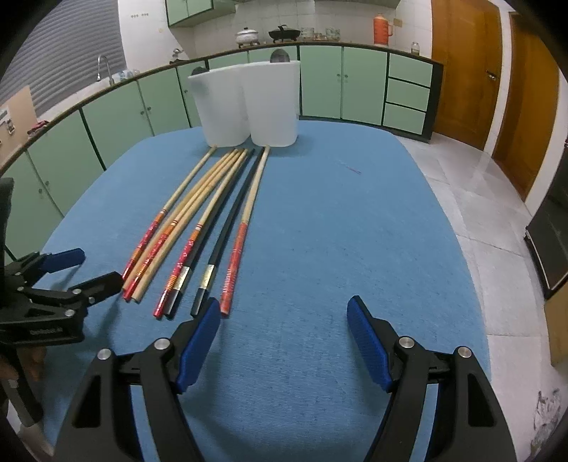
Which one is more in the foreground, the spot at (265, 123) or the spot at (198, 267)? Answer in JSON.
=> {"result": "spot at (198, 267)"}
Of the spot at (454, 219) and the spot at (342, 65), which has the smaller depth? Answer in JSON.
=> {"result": "spot at (454, 219)"}
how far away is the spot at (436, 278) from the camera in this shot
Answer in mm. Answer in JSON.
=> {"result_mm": 136}
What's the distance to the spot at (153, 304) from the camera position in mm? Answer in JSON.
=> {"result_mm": 137}
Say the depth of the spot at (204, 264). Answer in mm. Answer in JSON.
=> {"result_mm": 160}
